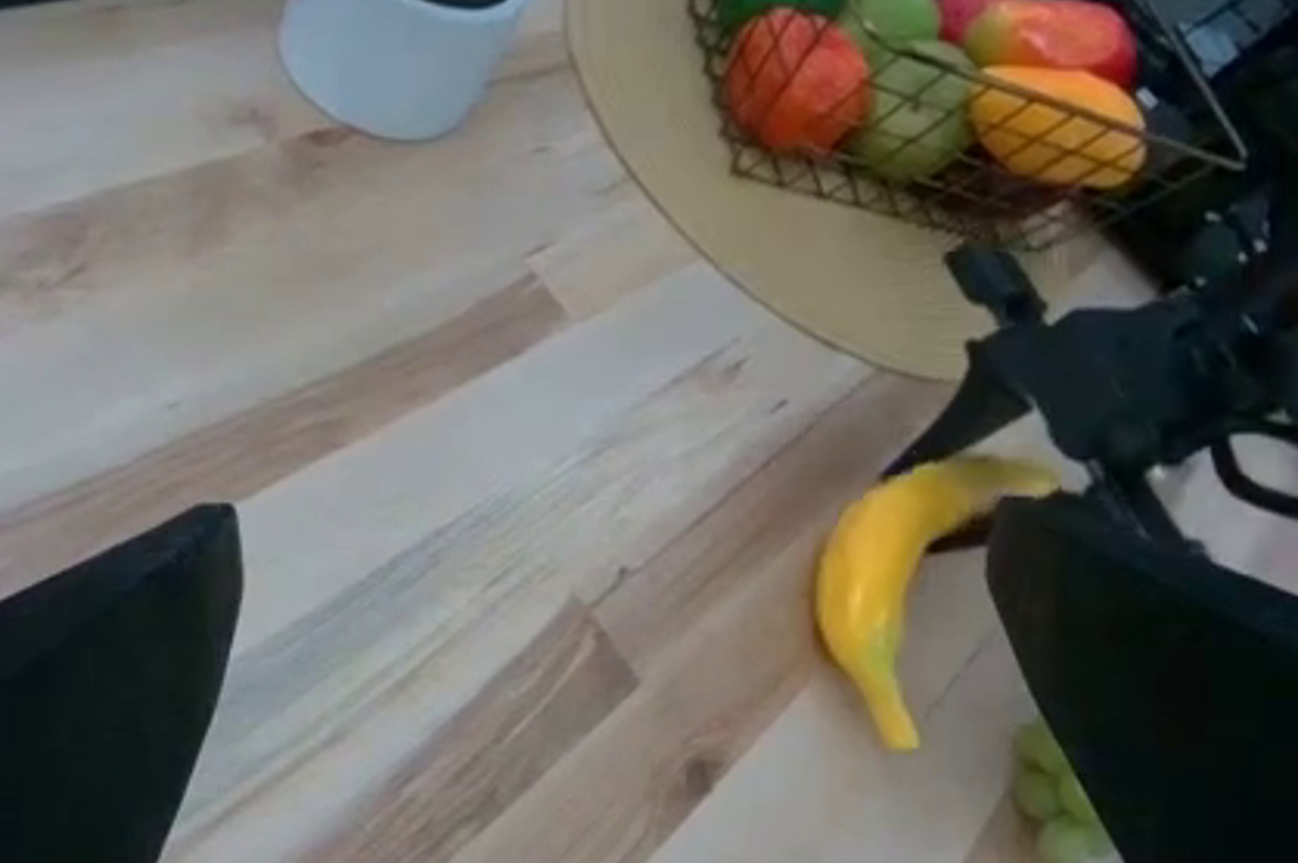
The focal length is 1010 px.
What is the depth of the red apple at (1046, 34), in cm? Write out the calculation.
Physical size ≈ 9.0 cm
Opposite edges: (972, 23), (1135, 49)
Apparent size = √((1135 − 972)² + (49 − 23)²) = 165 px
Distance = focal length × physical size ÷ apparent size = 1010 × 9.0 ÷ 165 = 55.1 cm
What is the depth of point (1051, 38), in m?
0.545
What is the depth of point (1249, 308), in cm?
36.7
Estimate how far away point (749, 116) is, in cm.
55.7
